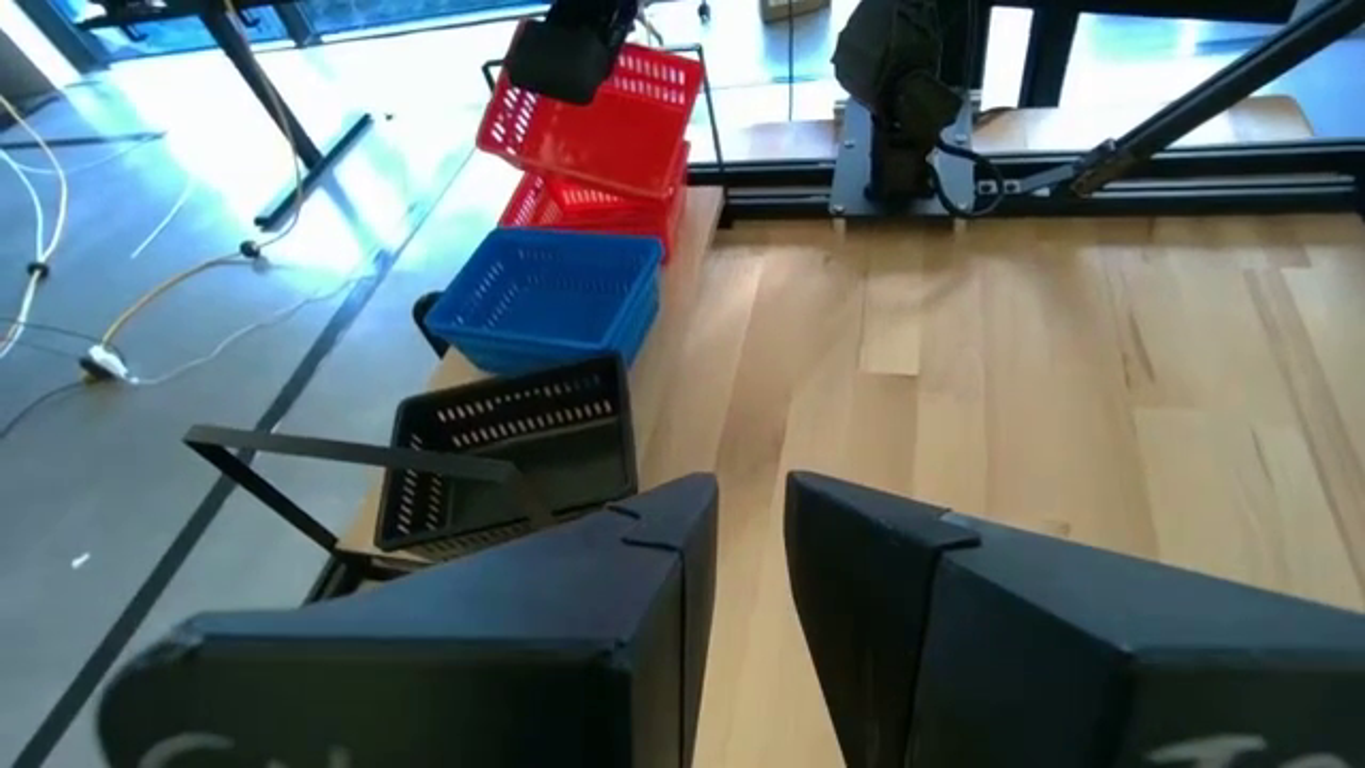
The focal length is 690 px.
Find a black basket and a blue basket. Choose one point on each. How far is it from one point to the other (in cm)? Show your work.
Black basket: at (542, 419), depth ≈ 50.0 cm
Blue basket: at (547, 301), depth ≈ 60.1 cm
Offset across the image ≈ 9.9 cm
Depth offset = 60.1 - 50.0 = 10.1 cm
Total distance = √(offset across the image² + depth offset²) = √(9.9² + 10.1²) = 14.1 cm
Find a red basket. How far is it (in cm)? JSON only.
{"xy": [604, 146], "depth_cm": 60.3}
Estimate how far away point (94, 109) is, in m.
3.384
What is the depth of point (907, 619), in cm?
6.5
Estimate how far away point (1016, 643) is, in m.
0.049
